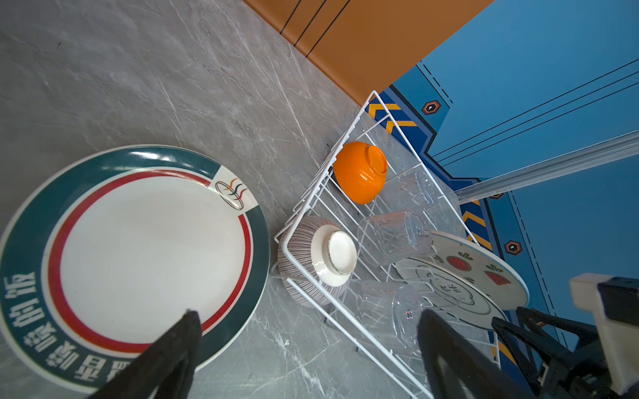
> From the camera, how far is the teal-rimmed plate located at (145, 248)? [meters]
0.21 meters
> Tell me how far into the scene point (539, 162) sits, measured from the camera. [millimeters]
736 millimeters
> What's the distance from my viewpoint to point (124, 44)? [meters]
0.27 meters
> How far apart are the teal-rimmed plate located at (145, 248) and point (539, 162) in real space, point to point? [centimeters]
106 centimeters
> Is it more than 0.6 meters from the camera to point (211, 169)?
nope
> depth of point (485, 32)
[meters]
0.46 meters
